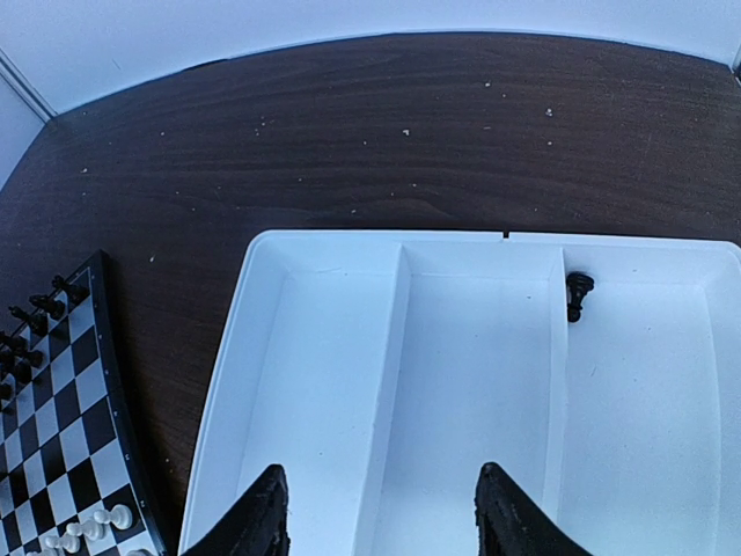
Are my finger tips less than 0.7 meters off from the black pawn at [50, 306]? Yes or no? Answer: yes
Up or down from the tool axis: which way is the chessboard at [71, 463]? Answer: down
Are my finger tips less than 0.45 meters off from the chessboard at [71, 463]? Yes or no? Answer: yes
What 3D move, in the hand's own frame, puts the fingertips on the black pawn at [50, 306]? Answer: left by 0.281 meters, down by 0.040 meters, forward by 0.160 meters
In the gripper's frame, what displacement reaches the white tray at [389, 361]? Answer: right by 0.005 meters, down by 0.027 meters, forward by 0.092 meters
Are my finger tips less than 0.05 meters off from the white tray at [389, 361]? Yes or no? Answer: no
